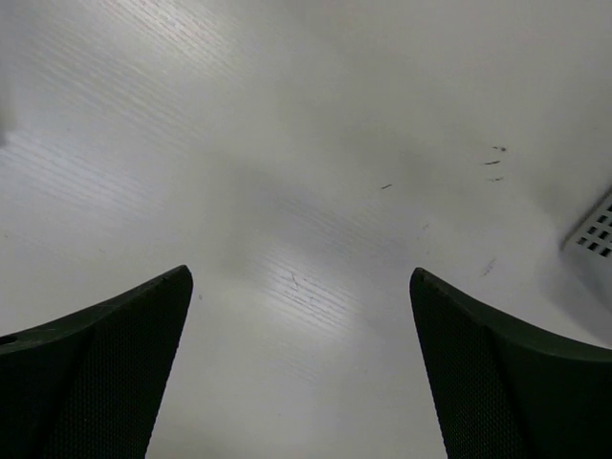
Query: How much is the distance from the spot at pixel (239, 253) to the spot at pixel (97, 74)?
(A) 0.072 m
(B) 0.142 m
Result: B
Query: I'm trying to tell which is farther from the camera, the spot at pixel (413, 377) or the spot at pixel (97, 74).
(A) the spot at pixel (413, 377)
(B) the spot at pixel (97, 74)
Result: A
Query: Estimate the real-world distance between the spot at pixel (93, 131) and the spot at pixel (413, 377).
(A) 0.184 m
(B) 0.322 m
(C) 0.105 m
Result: B
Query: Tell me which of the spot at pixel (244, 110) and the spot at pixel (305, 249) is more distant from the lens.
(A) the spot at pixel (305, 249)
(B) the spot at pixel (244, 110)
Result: A
